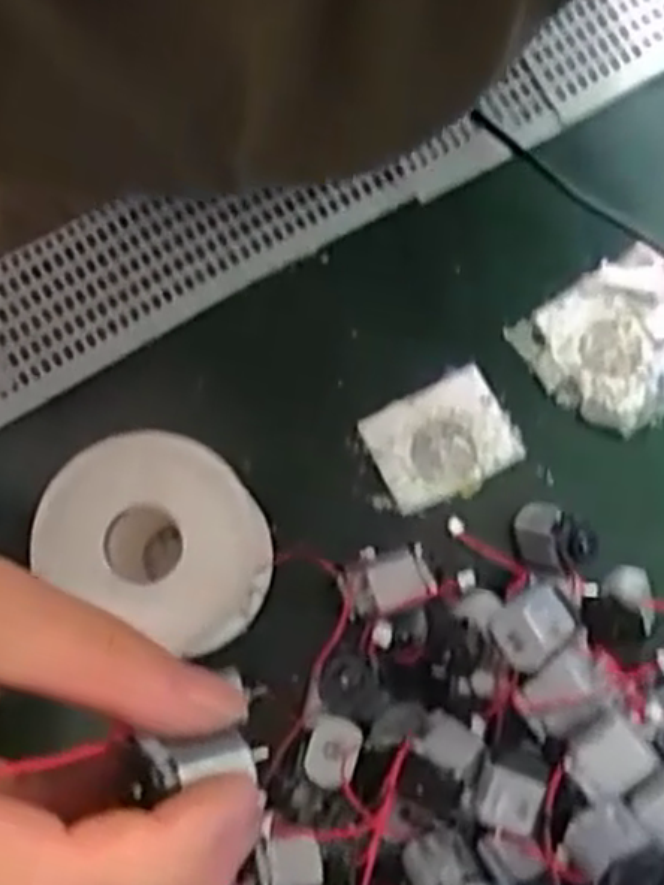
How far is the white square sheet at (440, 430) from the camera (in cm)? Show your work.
Edge pixels: (381, 480), (509, 414)
Actual size ≈ 4.9 cm
Size in pixels = √((509 - 381)² + (480 - 414)²) = 144 px
Focal length ≈ 1100 px
Depth = focal length · actual size / size in pixels = 1100 · 4.9 / 144 = 37.4 cm
